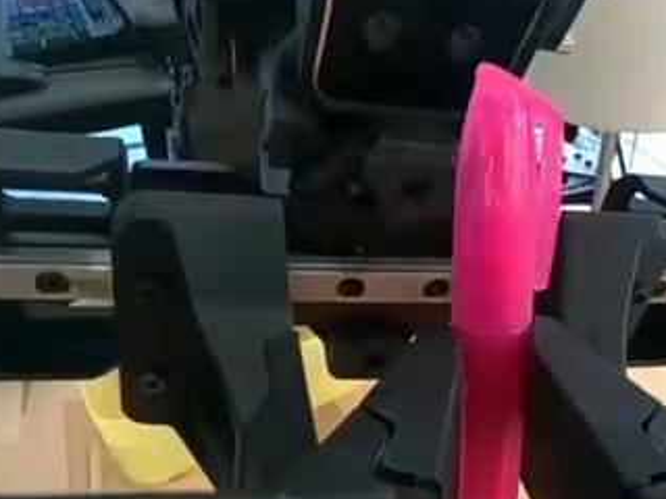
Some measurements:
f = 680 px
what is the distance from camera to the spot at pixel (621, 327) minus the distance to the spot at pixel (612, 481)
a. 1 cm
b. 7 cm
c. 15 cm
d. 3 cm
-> b. 7 cm
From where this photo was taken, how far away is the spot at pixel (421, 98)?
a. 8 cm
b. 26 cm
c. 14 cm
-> c. 14 cm
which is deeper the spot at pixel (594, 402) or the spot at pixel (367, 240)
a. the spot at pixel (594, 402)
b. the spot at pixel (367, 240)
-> b. the spot at pixel (367, 240)
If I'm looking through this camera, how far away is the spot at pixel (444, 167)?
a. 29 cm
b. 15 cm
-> b. 15 cm
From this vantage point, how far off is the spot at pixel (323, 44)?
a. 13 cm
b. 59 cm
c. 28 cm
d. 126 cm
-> a. 13 cm
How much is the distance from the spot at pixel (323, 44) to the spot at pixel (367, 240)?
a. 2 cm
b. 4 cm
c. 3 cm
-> b. 4 cm
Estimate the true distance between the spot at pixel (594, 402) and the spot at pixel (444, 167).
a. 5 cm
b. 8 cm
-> b. 8 cm
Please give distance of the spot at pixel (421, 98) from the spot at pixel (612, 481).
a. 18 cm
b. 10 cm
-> b. 10 cm
